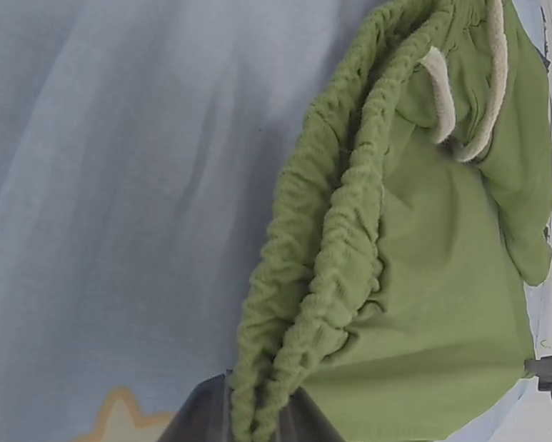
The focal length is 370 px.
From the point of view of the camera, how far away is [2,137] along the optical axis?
6.0cm

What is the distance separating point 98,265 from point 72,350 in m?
0.020

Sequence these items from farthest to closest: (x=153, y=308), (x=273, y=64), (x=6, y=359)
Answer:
(x=273, y=64) > (x=153, y=308) > (x=6, y=359)

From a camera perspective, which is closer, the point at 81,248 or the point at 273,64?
the point at 81,248

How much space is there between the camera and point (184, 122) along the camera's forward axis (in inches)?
3.58

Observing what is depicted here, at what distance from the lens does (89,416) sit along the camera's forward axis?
0.247 ft

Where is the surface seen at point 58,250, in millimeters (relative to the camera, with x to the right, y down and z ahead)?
(-45, 7, 70)

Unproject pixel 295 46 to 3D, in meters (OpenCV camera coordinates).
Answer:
(0.008, -0.060, 0.120)

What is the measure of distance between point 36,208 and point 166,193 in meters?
0.031

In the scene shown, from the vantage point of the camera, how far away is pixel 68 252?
0.072m

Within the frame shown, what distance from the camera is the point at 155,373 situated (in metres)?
0.088

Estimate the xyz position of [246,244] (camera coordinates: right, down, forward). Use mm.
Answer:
(-9, 7, 109)

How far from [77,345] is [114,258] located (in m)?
0.021

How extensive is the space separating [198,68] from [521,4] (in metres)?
0.845

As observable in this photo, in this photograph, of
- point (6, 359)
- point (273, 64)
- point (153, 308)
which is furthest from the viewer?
point (273, 64)

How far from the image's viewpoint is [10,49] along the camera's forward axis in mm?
58

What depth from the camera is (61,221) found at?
70 mm

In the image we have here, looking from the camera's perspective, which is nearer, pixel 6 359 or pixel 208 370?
pixel 6 359

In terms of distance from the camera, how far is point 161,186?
0.287 ft

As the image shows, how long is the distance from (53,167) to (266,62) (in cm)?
7.2

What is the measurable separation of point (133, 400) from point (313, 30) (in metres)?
0.132

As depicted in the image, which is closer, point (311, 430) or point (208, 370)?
point (311, 430)

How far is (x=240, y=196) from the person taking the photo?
0.348ft
